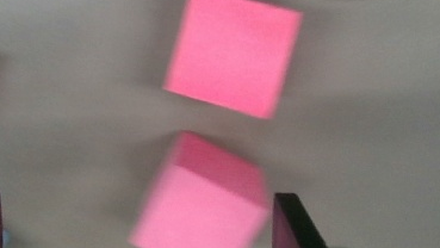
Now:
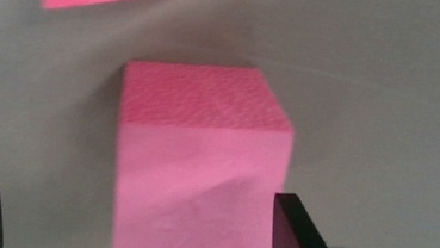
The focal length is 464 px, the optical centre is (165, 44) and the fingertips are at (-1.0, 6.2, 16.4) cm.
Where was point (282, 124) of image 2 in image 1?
[264, 204]
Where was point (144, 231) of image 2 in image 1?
[160, 234]
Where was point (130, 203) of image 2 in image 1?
[159, 213]
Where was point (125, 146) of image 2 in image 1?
[170, 178]
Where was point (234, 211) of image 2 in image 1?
[218, 243]
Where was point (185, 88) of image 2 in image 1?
[214, 161]
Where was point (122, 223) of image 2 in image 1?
[149, 223]
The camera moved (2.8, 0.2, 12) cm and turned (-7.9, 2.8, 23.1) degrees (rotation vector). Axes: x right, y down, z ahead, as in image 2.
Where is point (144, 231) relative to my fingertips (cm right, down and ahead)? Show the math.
In image 1: (160, 234)
Lens distortion: small
Without the rotation = (160, 234) rotated by (7.9, -2.8, -23.1) degrees = (198, 156)
Shift in y = 156 - 231 = -75 px
Pixels from centre = 156 - 44 = 112 px
Depth = (focal length · move down - pixels from centre · move ahead) / shift = (464 · 0.2 - 112 · 12) / (-75) = (92.8 - 1344) / (-75) = -1251.2 / (-75) = 16.7 cm
Right of the camera = (x - centre x) · depth / focal length = (144 - 165) · 16.7 / 464 = -0.8 cm
Down from the camera = (y - centre y) · depth / focal length = (231 - 44) · 16.7 / 464 = 6.7 cm
Offset = (right, down, depth) - fingertips = (-0.8, 6.7, 16.7) - (-1.0, 6.2, 16.4) = (0.2, 0.5, 0.3) cm
Would the fingertips close on that exact spot? yes
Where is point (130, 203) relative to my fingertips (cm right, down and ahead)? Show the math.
In image 1: (159, 213)
Lens distortion: small
Without the rotation = (159, 213) rotated by (7.9, -2.8, -23.1) degrees = (189, 139)
Shift in y = 139 - 203 = -64 px
Pixels from centre = 139 - 44 = 95 px
Depth = (focal length · move down - pixels from centre · move ahead) / shift = (464 · 0.2 - 95 · 12) / (-64) = (92.8 - 1140) / (-64) = -1047.2 / (-64) = 16.4 cm
Right of the camera = (x - centre x) · depth / focal length = (130 - 165) · 16.4 / 464 = -1.2 cm
Down from the camera = (y - centre y) · depth / focal length = (203 - 44) · 16.4 / 464 = 5.6 cm
Offset = (right, down, depth) - fingertips = (-1.2, 5.6, 16.4) - (-1.0, 6.2, 16.4) = (-0.2, -0.6, 0.0) cm
Would the fingertips close on that exact spot? yes
